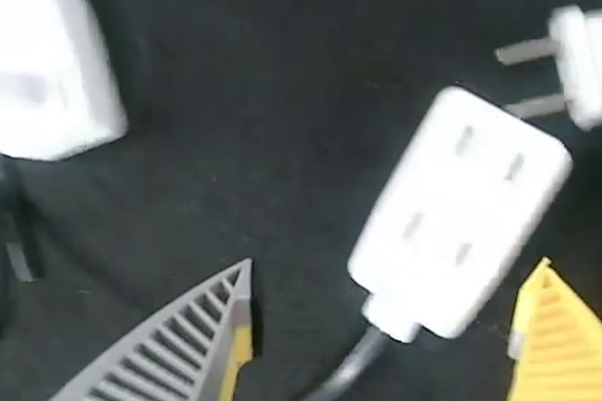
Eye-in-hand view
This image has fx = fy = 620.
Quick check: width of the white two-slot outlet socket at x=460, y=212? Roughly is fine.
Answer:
Approximately 3cm.
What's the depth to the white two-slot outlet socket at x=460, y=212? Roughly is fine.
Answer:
14cm, roughly.
